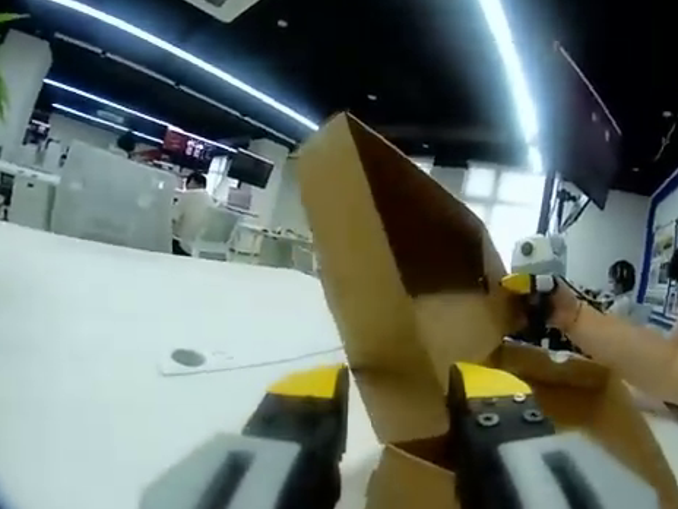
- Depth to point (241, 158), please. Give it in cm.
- It's roughly 340.4 cm from the lens.
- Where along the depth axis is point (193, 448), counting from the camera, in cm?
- I'd estimate 17.2 cm.
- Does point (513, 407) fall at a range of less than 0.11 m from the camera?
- yep
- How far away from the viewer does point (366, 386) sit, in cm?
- The depth is 12.7 cm.
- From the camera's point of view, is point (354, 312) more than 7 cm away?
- yep
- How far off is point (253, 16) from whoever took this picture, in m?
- 2.114 m.
